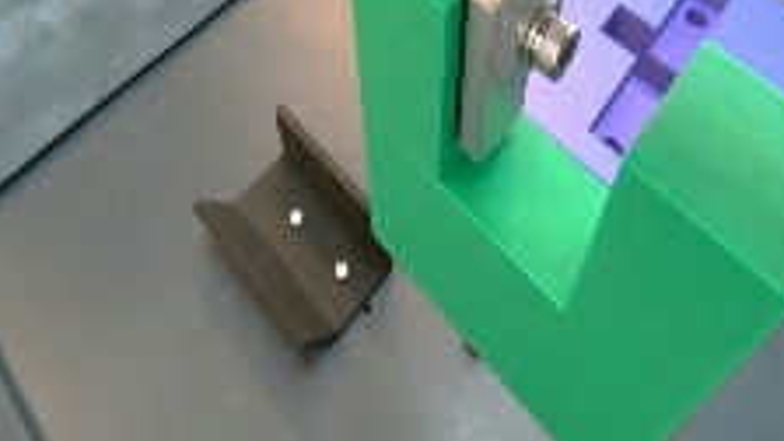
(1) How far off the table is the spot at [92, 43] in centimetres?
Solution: 2.9
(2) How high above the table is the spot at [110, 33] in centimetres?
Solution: 2.8
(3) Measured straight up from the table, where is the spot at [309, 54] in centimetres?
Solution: 0.0
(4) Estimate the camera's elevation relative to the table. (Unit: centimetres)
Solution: 37.2
